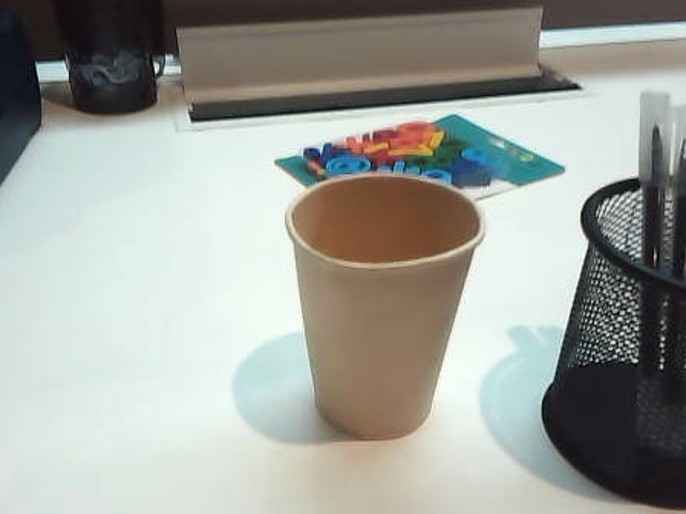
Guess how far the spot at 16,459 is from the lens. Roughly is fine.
28 cm.
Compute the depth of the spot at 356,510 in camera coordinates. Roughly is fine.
26 cm.
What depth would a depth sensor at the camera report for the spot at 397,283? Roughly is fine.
24 cm.
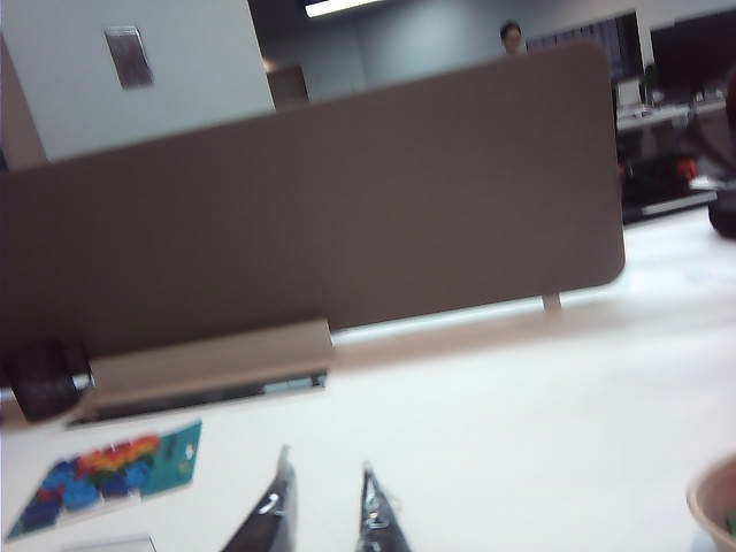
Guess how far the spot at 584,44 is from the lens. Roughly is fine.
64 cm.
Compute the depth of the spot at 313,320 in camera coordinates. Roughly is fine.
77 cm.
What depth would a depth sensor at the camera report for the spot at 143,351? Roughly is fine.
80 cm.
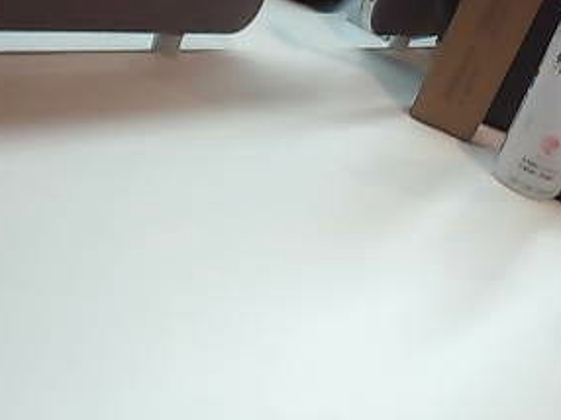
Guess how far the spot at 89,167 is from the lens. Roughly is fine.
55 cm.
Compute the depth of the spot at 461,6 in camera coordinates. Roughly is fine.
84 cm.
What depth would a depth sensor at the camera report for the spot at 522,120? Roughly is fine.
78 cm.
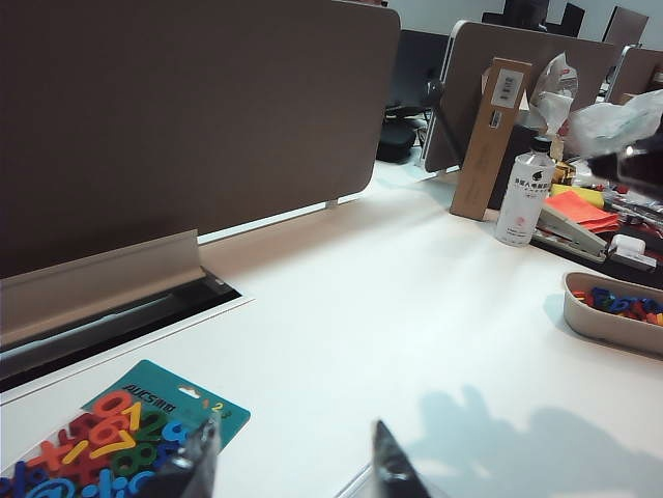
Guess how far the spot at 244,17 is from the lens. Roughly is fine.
57 cm.
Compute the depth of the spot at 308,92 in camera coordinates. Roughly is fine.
70 cm.
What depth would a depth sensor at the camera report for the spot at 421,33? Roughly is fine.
134 cm.
